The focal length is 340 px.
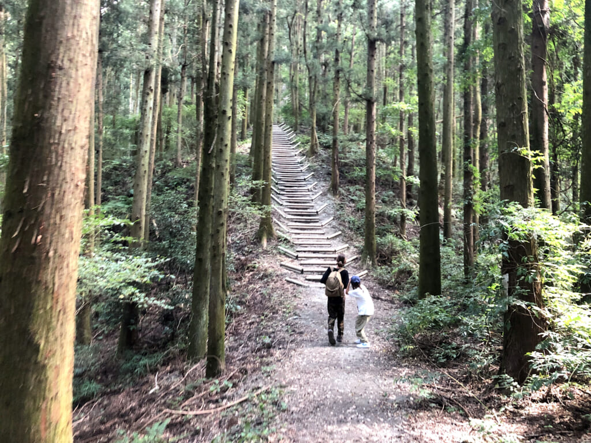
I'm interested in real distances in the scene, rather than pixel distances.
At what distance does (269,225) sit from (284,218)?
2.36 metres

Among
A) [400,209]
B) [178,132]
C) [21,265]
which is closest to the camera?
[21,265]

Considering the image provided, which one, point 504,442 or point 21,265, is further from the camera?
point 504,442

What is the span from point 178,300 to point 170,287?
66 cm

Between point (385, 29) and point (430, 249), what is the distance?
1262 centimetres

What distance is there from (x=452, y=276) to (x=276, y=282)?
18.1 ft

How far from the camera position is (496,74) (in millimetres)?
4379

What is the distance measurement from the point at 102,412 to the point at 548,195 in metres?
8.66

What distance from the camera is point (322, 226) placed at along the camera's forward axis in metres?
15.3

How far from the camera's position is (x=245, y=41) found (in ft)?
56.3

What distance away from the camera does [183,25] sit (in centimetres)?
1312

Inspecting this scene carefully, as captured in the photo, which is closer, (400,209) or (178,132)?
(400,209)

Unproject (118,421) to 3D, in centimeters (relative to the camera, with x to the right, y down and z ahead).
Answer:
(-267, 302, 509)

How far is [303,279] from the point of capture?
11.2 metres

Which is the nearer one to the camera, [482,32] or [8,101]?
[482,32]

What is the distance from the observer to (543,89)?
668 cm

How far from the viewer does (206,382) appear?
559cm

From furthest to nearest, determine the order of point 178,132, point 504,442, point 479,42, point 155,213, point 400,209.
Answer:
point 178,132 > point 400,209 > point 155,213 > point 479,42 > point 504,442

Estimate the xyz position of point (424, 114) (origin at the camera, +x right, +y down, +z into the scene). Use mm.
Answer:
(2806, -2329, 7352)

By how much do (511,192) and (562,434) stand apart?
2.54m

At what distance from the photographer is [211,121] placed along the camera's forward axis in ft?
19.7

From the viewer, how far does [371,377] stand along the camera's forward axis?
5.28 metres

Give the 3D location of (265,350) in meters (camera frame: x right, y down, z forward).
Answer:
(-0.62, 2.68, 7.00)
